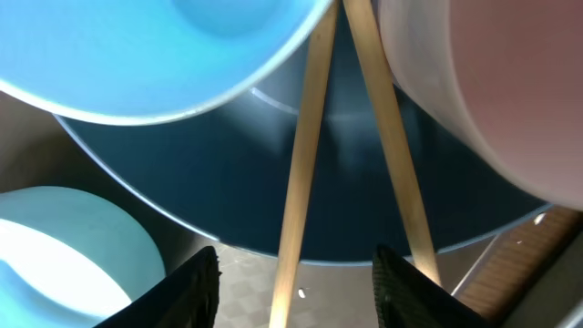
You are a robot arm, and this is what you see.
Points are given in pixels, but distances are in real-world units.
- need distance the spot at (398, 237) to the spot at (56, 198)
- Approx. 14.6 centimeters.
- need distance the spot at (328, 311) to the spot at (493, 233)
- Approx. 11.5 centimeters.
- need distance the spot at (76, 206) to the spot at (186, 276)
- Approx. 9.2 centimeters.
